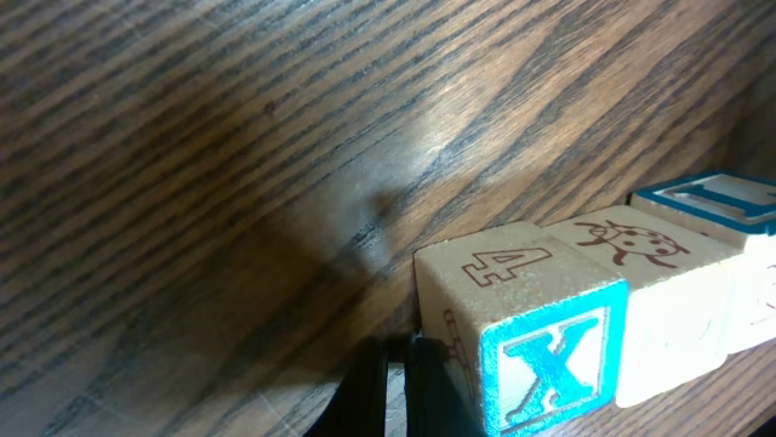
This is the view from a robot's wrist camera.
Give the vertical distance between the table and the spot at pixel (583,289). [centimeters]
about 2.9 centimeters

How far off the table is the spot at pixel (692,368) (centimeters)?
about 2.9 centimeters

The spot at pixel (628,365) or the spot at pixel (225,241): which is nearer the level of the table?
the spot at pixel (225,241)

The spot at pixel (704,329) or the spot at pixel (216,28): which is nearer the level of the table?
the spot at pixel (216,28)

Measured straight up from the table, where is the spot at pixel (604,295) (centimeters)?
about 3.0 centimeters

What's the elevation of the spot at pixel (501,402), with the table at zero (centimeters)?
about 3.0 centimeters

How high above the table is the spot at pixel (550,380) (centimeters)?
about 3.0 centimeters

